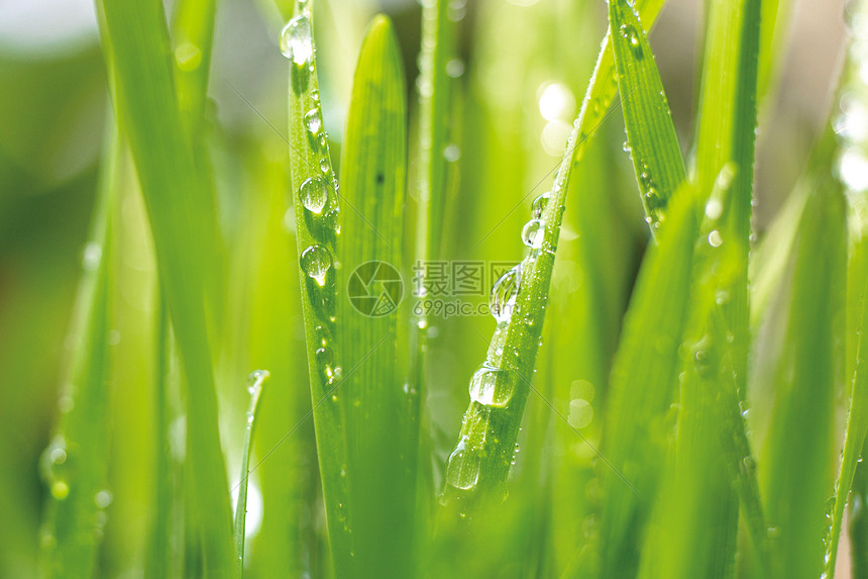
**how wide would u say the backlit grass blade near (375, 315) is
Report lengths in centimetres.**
0.5 cm

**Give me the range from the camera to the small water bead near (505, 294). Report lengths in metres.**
0.066 m

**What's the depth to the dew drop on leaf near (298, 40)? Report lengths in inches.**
2.3 in

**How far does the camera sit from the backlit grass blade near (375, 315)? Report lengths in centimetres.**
5.6 cm

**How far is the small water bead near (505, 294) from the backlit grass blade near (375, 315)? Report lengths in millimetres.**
14 mm

